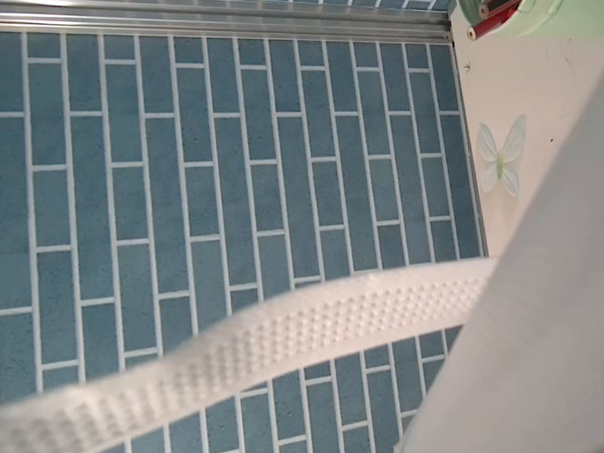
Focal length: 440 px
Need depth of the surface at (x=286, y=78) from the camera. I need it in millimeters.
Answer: ~652 millimeters
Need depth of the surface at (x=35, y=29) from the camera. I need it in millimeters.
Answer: ~622 millimeters
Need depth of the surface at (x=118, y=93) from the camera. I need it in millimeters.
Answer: ~621 millimeters
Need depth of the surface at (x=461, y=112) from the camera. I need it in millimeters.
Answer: ~674 millimeters
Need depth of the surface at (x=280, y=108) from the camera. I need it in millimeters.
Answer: ~642 millimeters
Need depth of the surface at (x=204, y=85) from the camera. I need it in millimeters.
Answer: ~636 millimeters
